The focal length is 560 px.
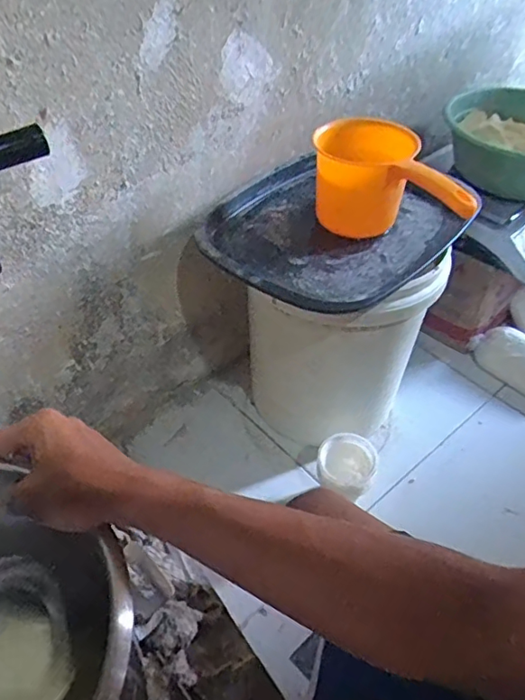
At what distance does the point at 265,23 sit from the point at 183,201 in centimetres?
25.7

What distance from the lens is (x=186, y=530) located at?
1.172 ft

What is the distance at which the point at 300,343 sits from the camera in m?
0.832

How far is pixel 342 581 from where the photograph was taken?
0.345m

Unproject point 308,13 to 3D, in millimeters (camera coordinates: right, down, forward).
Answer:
(64, -475, 783)

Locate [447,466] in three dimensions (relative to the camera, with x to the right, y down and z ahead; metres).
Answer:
(0.318, 0.200, 0.954)

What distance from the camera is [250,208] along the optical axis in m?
0.818

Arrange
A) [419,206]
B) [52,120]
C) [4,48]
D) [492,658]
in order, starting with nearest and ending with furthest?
[492,658]
[4,48]
[52,120]
[419,206]

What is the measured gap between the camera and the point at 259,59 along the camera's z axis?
2.496 ft

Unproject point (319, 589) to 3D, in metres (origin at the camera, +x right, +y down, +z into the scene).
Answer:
(0.036, 0.150, 0.347)

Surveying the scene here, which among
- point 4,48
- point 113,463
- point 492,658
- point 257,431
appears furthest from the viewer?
point 257,431

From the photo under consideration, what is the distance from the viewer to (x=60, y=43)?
57.6 cm

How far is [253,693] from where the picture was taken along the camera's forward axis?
0.641 metres

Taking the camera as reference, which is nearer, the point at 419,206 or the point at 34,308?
the point at 34,308

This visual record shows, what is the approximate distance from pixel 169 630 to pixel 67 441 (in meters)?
0.223

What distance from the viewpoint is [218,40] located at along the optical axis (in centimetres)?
70.3

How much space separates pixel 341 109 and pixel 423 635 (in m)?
0.827

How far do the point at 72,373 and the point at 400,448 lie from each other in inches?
22.35

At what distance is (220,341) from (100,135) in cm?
43.6

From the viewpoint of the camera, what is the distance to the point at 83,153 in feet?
2.133

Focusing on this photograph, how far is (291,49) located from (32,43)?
38.0 cm

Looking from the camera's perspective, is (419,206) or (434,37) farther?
(434,37)

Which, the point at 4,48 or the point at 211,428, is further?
the point at 211,428
